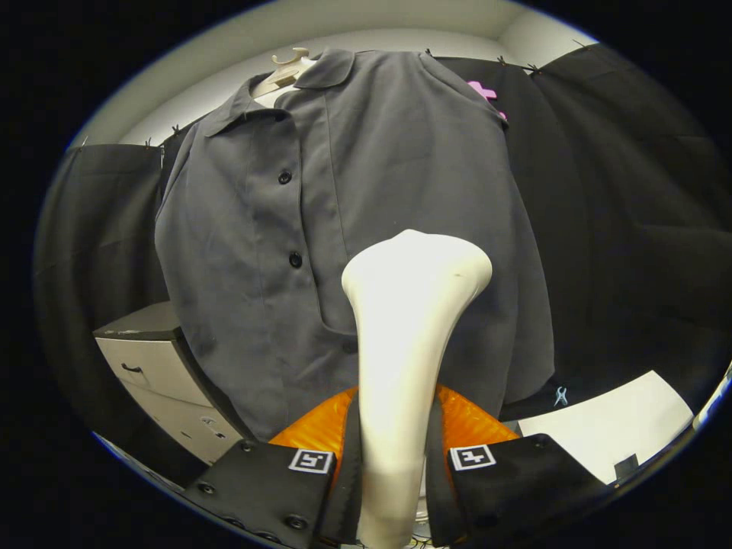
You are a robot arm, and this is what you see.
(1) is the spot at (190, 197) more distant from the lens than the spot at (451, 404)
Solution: Yes.
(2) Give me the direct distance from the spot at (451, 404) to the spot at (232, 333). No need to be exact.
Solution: About 10 inches.
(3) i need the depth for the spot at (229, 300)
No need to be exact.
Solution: About 10 inches.
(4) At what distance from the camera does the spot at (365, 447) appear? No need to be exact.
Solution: About 3 inches.
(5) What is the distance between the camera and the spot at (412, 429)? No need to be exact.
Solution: About 3 inches.
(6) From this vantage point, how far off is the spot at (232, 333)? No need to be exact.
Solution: About 10 inches.
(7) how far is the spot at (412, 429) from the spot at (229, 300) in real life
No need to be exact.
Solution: About 10 inches.
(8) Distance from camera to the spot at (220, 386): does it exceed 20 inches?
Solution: No.
